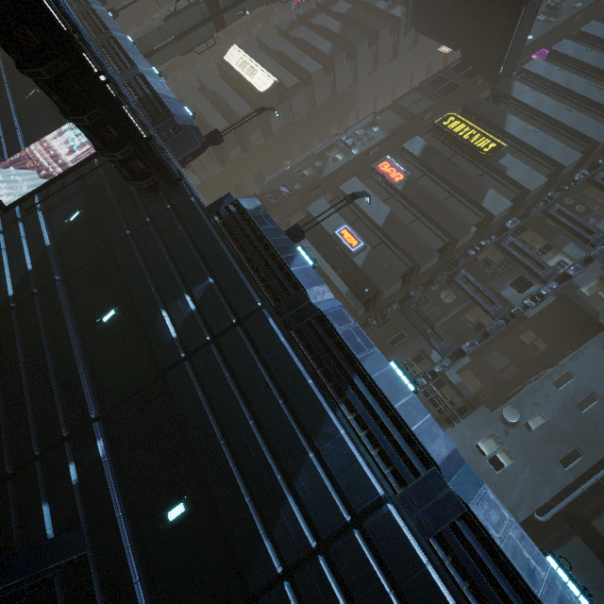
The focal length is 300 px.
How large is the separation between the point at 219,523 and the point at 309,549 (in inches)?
91.2

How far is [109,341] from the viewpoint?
33.5ft

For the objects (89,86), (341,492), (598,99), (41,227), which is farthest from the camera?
(598,99)

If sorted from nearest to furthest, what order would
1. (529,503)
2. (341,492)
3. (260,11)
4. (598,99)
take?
(341,492) < (529,503) < (598,99) < (260,11)

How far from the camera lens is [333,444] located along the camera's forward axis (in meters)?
7.47

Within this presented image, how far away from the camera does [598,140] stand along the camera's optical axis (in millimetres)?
20312

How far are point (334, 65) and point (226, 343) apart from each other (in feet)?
121

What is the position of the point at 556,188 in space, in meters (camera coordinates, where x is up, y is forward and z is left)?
(7.74, 20.56, -17.32)

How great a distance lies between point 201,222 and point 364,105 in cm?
3813

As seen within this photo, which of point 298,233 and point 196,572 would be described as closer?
point 196,572

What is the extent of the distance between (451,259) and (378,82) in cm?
3066

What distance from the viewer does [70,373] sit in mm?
9758

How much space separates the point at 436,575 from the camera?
6.22m

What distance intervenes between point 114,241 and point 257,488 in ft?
33.9

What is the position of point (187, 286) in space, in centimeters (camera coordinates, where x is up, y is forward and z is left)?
(54, 1048, 398)

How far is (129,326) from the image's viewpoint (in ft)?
33.8

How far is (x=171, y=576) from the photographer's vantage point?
7.23 m

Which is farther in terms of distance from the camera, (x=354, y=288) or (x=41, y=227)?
(x=354, y=288)

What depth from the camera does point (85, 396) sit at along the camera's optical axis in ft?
30.6

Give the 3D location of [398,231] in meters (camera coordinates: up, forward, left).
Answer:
(4.78, 20.52, -6.57)

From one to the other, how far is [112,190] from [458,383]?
21342 millimetres

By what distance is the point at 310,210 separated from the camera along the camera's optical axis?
74.4 feet

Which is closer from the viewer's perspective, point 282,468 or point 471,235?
point 282,468
